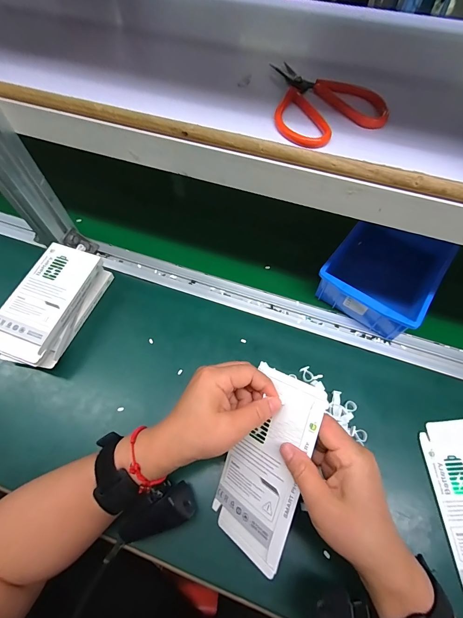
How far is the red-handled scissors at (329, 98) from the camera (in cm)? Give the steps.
Opposite edges: (270, 66), (386, 104)
True span across the line of sight ≈ 11.1 cm
Span in pixels = √((386 - 270)² + (104 - 66)²) = 122 px
Focal length ≈ 310 px
Distance = focal length · true span / span in pixels = 310 · 11.1 / 122 = 28.2 cm
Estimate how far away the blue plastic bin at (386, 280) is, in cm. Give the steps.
Opposite edges: (434, 238), (383, 338)
True span across the line of sight ≈ 15.9 cm
Span in pixels = √((434 - 383)² + (338 - 238)²) = 112 px
Distance = focal length · true span / span in pixels = 310 · 15.9 / 112 = 44.0 cm
